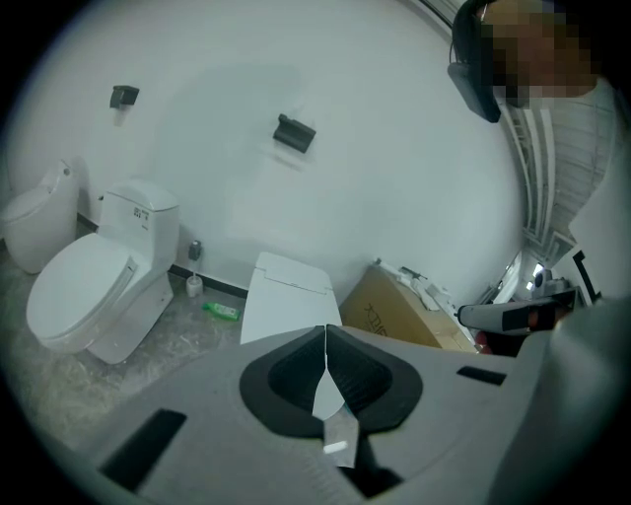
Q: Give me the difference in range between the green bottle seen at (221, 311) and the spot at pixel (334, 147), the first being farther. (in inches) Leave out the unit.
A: 5.3
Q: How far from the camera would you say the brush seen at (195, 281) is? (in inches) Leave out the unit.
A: 31.4
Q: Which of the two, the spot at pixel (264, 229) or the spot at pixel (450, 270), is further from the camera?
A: spot at pixel (450, 270)
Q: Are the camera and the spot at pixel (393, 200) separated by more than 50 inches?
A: Nope.
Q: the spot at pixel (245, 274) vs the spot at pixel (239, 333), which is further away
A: spot at pixel (245, 274)
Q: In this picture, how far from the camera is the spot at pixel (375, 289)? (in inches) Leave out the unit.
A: 37.3
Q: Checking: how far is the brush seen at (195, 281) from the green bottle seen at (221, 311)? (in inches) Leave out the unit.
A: 10.3
